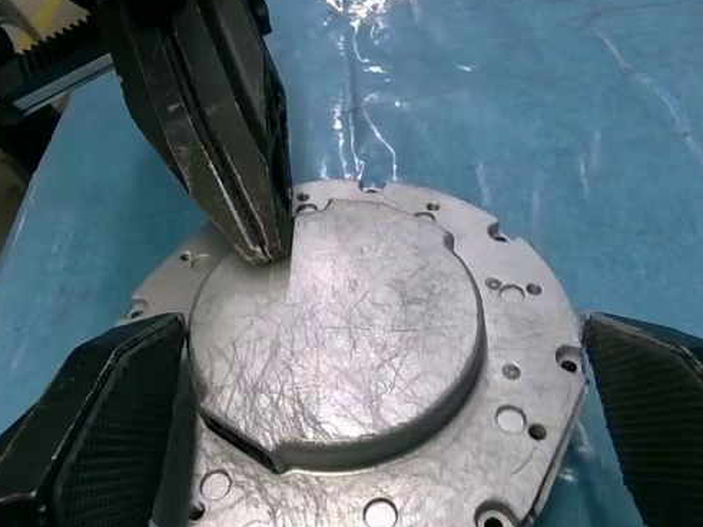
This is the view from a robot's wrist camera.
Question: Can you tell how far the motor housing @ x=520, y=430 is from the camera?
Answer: approximately 92 millimetres

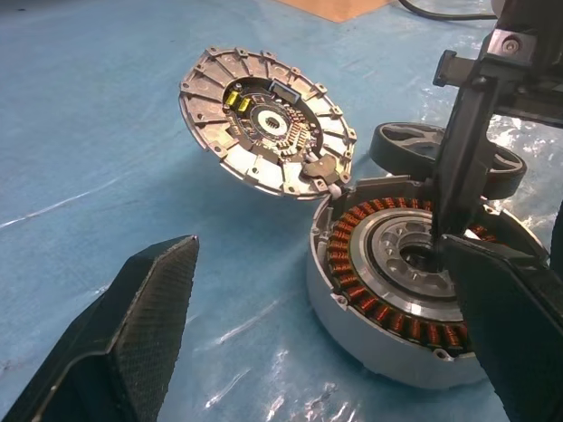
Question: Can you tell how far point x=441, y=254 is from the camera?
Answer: approximately 101 millimetres

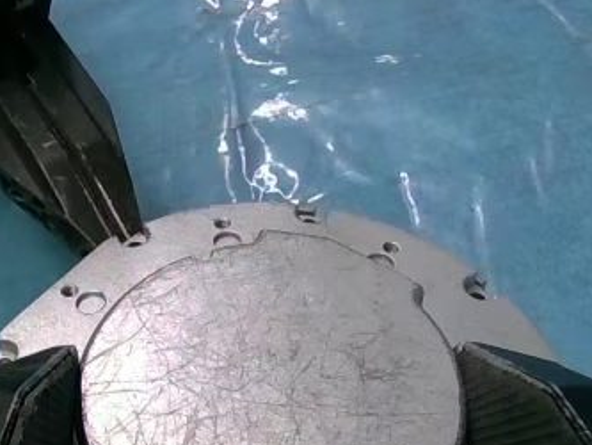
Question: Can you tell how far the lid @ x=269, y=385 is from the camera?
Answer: approximately 97 millimetres

